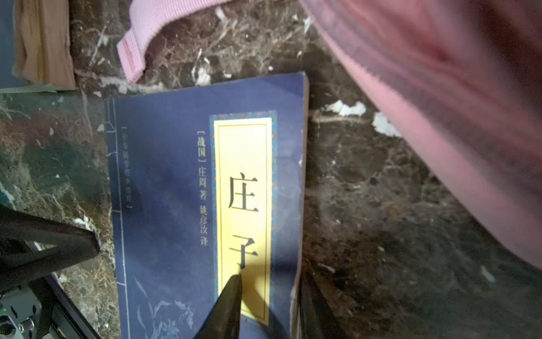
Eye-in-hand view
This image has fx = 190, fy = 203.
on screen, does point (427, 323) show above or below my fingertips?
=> below
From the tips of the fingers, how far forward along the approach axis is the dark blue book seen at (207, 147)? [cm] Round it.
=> 3 cm
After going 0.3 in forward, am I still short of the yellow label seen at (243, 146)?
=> yes
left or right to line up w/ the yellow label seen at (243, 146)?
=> left
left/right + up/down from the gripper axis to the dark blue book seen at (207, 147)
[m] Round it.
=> left by 0.03 m, up by 0.06 m
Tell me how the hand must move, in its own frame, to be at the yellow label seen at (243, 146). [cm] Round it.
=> left by 1 cm, up by 6 cm, forward by 2 cm
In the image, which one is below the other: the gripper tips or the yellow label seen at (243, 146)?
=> the gripper tips
